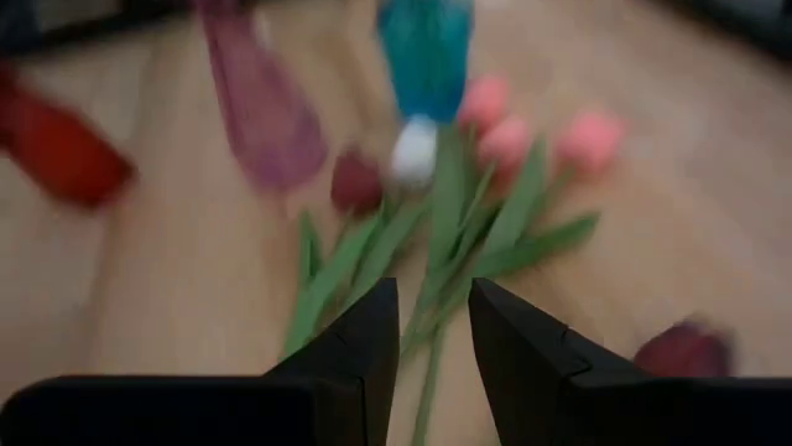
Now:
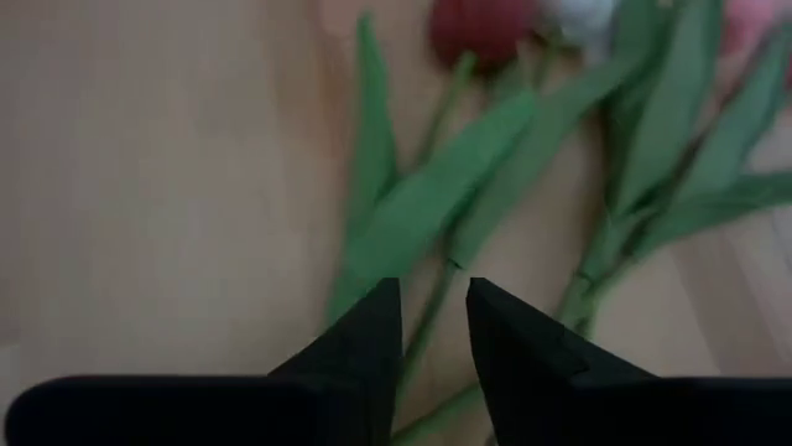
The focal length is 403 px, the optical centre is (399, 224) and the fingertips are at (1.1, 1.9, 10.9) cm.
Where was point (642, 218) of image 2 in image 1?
[452, 269]
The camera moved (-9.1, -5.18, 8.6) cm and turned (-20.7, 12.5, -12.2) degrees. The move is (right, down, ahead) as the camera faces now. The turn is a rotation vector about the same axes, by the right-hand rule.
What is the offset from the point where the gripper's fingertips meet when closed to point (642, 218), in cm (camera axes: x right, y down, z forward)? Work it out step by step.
Same point in image 1: (452, 269)
Lens distortion: small
Without the rotation = (452, 269) rotated by (20.7, -12.5, 12.2) degrees = (369, 123)
Parallax in x = 369 − 642 = -273 px
Pixels from centre = 369 − 399 = -30 px
Depth = (focal length × move right − pixels from centre × move ahead) / parallax = (403 × (-9.1) − (-30) × 8.6) / (-273) = (-3667.3 − (-258)) / (-273) = -3409.3 / (-273) = 12.5 cm
Right of the camera = (x − centre x) × depth / focal length = (642 − 399) × 12.5 / 403 = 7.5 cm
Down from the camera = (y − centre y) × depth / focal length = (218 − 224) × 12.5 / 403 = -0.2 cm
From the fingertips = (right, down, depth) − fingertips = (7.5, -0.2, 12.5) − (1.1, 1.9, 10.9) = (6.4, -2.1, 1.6) cm
Is that point where the fingertips would close? no
